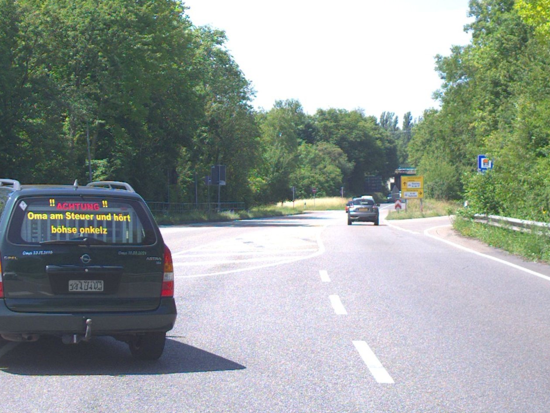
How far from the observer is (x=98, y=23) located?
69.8m

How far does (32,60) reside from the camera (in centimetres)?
6973

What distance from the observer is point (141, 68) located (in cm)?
7585

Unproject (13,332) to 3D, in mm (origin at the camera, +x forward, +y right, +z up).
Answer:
(11081, -1954, -933)

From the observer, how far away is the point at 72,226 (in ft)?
38.1

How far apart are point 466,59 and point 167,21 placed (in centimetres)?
1656

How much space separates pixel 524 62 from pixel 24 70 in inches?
825

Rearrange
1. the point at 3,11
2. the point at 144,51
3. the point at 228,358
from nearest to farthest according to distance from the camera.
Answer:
1. the point at 228,358
2. the point at 3,11
3. the point at 144,51

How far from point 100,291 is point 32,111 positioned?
5555 cm

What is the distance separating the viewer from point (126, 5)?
69436mm

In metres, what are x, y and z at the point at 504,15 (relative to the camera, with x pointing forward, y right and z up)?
(61.84, 9.43, 7.81)

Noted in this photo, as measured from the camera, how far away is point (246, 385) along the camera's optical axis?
11.1 metres

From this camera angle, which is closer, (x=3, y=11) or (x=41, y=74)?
(x=3, y=11)

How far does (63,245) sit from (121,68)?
2385 inches

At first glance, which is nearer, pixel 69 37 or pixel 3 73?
pixel 3 73

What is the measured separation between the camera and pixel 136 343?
12191mm

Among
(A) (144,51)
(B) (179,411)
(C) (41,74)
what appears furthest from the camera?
(A) (144,51)

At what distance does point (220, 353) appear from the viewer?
13.1 meters

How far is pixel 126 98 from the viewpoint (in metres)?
73.8

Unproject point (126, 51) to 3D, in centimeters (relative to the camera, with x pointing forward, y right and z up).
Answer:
(7328, -735, 757)

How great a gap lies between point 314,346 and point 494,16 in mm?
56100

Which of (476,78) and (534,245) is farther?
(476,78)

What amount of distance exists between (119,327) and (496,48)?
171 ft
